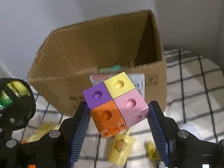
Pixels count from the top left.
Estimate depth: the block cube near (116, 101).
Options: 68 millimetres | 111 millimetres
111 millimetres

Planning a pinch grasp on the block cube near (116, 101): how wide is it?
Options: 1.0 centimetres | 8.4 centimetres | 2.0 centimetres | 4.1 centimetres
4.1 centimetres

